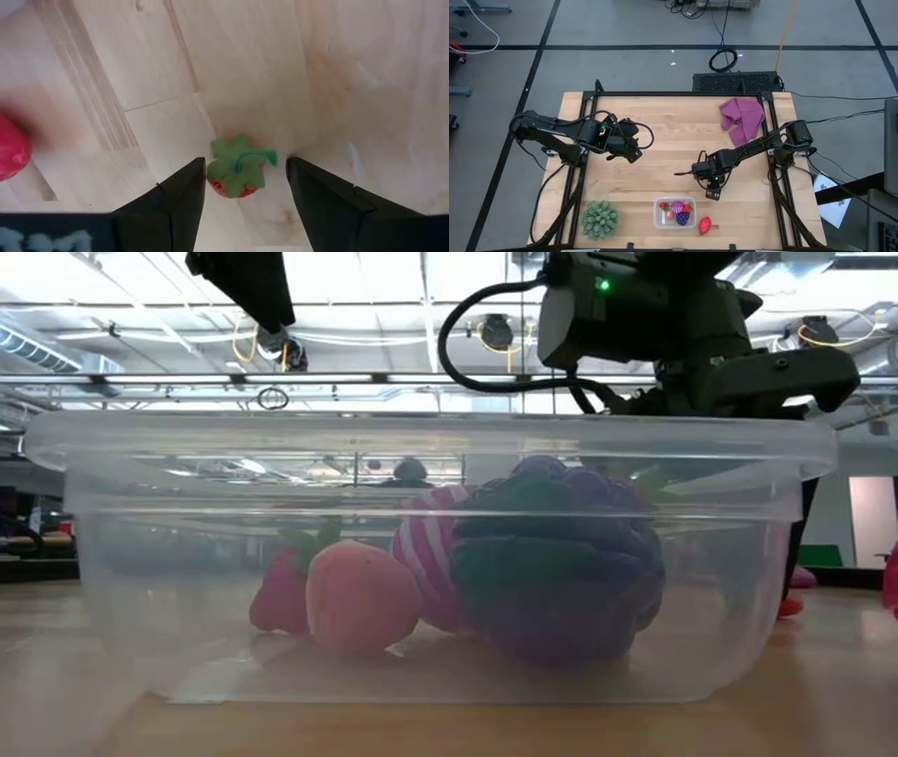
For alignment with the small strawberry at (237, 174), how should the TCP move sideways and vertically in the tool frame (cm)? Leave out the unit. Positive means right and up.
-0.5, -0.3
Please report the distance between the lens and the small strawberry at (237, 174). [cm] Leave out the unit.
10.7
